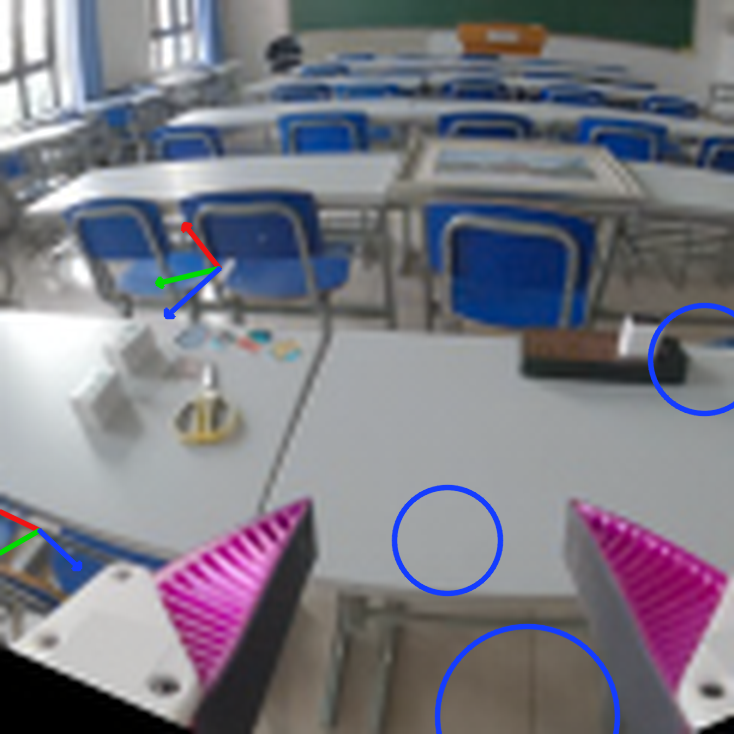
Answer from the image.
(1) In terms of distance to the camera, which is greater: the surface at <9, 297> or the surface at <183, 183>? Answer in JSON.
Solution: {"estimate": "surface at <9, 297>"}
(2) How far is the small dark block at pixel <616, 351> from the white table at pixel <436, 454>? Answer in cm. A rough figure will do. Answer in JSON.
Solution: {"estimate_cm": 28}
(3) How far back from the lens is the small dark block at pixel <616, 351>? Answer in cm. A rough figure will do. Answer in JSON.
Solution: {"estimate_cm": 63}
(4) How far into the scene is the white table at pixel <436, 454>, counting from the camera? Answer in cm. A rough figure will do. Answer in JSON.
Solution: {"estimate_cm": 57}
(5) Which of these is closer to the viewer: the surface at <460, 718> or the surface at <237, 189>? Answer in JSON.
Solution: {"estimate": "surface at <460, 718>"}
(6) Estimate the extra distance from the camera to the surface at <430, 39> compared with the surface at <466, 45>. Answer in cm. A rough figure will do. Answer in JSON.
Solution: {"estimate_cm": 101}
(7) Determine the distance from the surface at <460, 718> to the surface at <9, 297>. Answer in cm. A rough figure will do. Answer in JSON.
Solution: {"estimate_cm": 308}
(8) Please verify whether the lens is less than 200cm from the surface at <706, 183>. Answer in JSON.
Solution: {"estimate": true}
